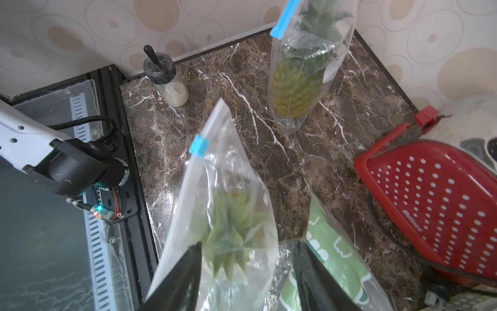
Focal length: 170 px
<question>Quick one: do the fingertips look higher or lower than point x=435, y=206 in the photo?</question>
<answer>lower</answer>
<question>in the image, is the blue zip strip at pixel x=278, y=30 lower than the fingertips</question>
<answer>no</answer>
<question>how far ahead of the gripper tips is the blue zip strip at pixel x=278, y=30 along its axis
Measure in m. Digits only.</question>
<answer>0.190</answer>
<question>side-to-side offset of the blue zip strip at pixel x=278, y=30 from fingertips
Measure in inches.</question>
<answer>right by 1.4</answer>
